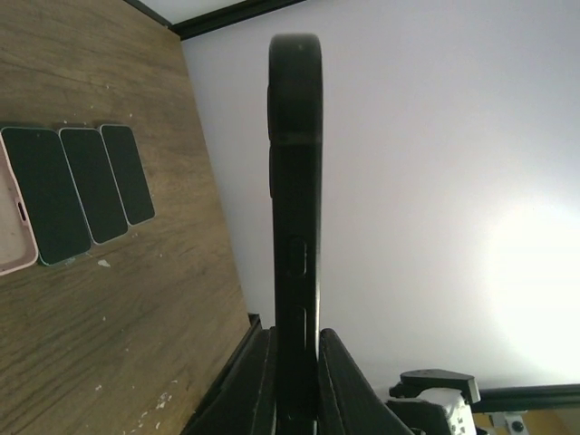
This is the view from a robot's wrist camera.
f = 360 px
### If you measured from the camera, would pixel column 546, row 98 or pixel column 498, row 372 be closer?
pixel column 546, row 98

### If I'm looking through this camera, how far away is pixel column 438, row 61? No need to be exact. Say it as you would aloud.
seventy-six centimetres

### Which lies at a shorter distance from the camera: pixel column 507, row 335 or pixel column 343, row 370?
pixel column 343, row 370

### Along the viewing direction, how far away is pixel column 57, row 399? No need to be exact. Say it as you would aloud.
thirty-six centimetres

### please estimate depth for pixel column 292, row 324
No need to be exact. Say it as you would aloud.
eight centimetres

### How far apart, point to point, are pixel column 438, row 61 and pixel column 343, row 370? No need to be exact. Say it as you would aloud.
eighty-five centimetres

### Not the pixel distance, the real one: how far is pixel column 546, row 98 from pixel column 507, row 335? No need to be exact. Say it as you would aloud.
fifty-four centimetres

